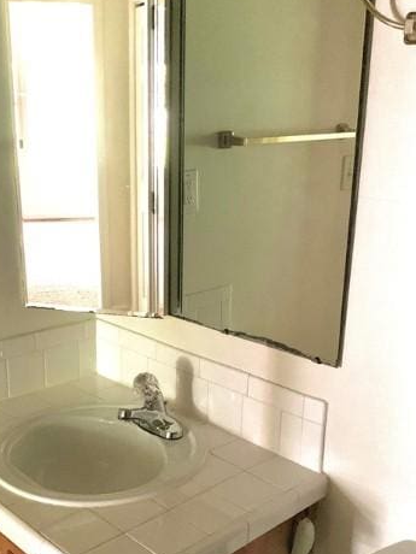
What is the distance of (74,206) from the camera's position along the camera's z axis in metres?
1.64

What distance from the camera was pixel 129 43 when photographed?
1543 mm

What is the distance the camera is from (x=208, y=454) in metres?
1.44

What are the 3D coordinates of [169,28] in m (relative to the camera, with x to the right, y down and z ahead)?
(-0.08, -0.53, 1.53)

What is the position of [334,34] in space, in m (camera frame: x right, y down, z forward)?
(0.23, -0.44, 1.31)

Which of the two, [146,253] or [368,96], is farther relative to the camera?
[146,253]

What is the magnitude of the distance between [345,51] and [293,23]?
24 centimetres

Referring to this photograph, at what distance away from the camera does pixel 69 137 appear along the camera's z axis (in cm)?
161

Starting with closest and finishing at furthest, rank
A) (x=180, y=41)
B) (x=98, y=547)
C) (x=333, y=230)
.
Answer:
(x=98, y=547), (x=333, y=230), (x=180, y=41)

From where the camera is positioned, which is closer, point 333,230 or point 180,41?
point 333,230

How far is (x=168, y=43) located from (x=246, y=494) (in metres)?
0.95

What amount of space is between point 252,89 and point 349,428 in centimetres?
75

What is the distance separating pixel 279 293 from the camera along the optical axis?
1.49m

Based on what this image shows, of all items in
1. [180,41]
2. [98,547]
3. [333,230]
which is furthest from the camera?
[180,41]

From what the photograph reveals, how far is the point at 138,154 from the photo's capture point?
62.9 inches

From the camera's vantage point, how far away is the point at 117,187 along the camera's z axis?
64.0 inches

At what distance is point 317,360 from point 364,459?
207 millimetres

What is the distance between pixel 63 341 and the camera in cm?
179

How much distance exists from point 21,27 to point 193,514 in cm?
109

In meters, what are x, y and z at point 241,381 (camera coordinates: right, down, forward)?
(0.07, 0.23, 1.50)

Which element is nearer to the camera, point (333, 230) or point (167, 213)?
point (333, 230)

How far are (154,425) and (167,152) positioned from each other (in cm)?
61

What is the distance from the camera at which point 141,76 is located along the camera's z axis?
1548mm
